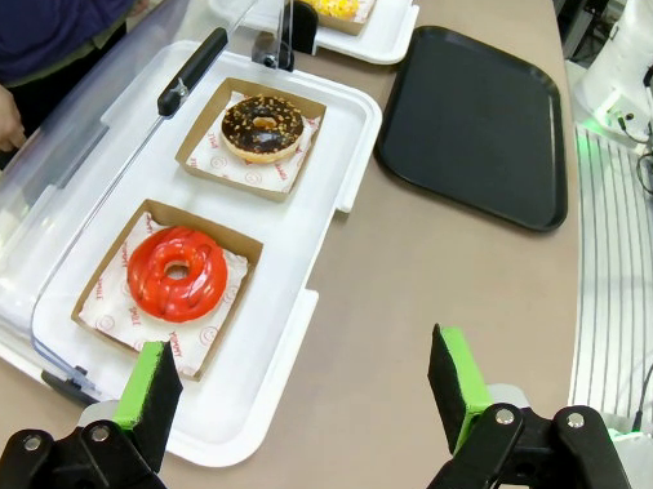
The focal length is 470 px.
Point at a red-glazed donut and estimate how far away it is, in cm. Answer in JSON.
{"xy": [170, 299], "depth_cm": 39.4}
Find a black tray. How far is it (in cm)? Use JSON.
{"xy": [471, 127], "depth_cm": 58.9}
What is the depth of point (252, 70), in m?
0.591
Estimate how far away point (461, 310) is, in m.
0.446
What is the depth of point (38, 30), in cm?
55.4
